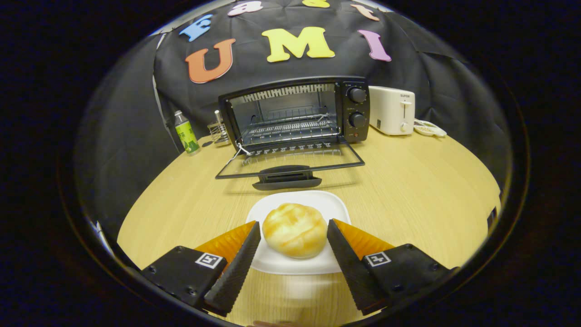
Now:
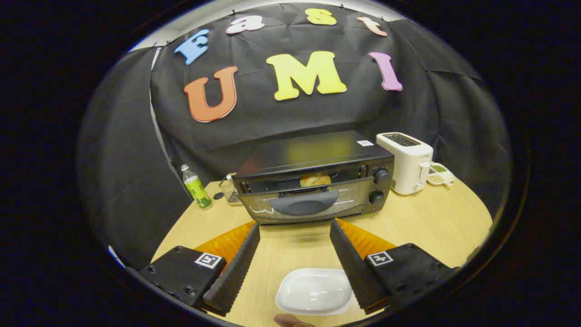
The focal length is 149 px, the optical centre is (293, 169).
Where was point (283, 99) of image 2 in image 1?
[275, 61]
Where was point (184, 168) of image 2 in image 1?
[177, 113]
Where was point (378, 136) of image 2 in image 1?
hidden
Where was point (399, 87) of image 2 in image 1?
[387, 58]
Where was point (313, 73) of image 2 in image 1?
[303, 42]
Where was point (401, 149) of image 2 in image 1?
[382, 89]
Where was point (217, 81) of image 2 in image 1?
[216, 50]
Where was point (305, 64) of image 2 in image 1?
[296, 36]
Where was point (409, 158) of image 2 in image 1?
[390, 95]
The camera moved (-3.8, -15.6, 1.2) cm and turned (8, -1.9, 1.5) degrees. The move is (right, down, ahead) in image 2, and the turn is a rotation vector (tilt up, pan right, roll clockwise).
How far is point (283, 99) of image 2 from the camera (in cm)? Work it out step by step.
In image 1: (275, 61)
Lens distortion: too large to triangulate
Depth by eye: about 59.0 cm
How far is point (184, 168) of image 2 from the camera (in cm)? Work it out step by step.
In image 1: (177, 113)
Lens distortion: too large to triangulate
Depth by eye: about 39.8 cm
